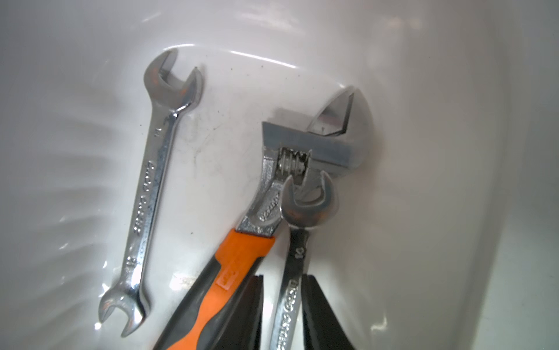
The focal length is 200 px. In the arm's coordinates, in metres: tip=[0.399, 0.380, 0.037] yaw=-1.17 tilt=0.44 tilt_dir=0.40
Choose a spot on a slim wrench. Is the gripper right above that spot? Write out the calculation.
Slim wrench: pixel (295, 251)
Going straight down, the gripper lands at: (279, 267)
Gap right in the image ≈ 0.009 m
Gap up in the image ≈ 0.010 m
Image right, in the arm's axes = (cos(yaw), sin(yaw)) = (cos(-1.17), sin(-1.17)) = (0.390, -0.921)
Image up, in the arm's axes = (-sin(yaw), cos(yaw)) = (0.921, 0.390)
Move = gap right × image right + gap up × image up = 0.009 × (0.390, -0.921) + 0.010 × (0.921, 0.390) = (0.013, -0.004) m
Goal = tip + move = (0.399, 0.380) + (0.013, -0.004) = (0.412, 0.376) m
Distance to move = √(0.013² + (-0.004)²) = 0.014 m
Lined up (within 0.02 m)? 0.014 < 0.02, so yes
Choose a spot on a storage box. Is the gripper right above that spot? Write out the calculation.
Storage box: pixel (256, 58)
Going straight down, the gripper lands at: (279, 267)
Gap right in the image ≈ -0.013 m
Gap up in the image ≈ 0.108 m
Image right, in the arm's axes = (cos(yaw), sin(yaw)) = (cos(-1.17), sin(-1.17)) = (0.390, -0.921)
Image up, in the arm's axes = (-sin(yaw), cos(yaw)) = (0.921, 0.390)
Move = gap right × image right + gap up × image up = -0.013 × (0.390, -0.921) + 0.108 × (0.921, 0.390) = (0.094, 0.054) m
Goal = tip + move = (0.399, 0.380) + (0.094, 0.054) = (0.493, 0.434) m
Distance to move = √(0.094² + 0.054²) = 0.108 m
Lined up (within 0.02 m)? 0.108 ≥ 0.02, so no
